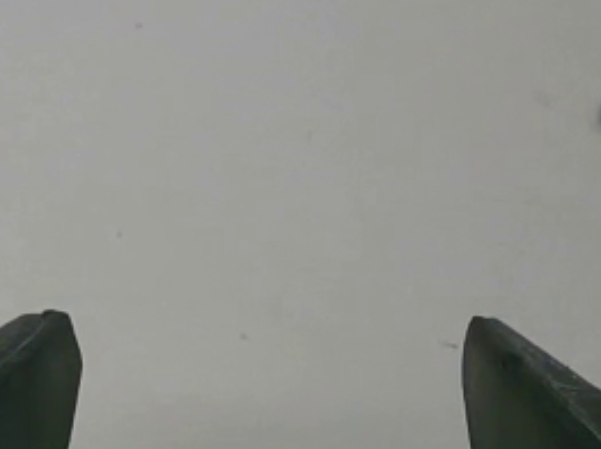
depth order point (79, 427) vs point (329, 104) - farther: point (329, 104)
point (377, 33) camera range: 19.3 inches
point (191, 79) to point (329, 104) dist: 2.7 inches
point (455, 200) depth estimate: 17.2 inches
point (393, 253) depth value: 16.2 inches
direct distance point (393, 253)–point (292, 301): 2.2 inches
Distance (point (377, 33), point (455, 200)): 4.4 inches
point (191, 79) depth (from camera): 17.4 inches
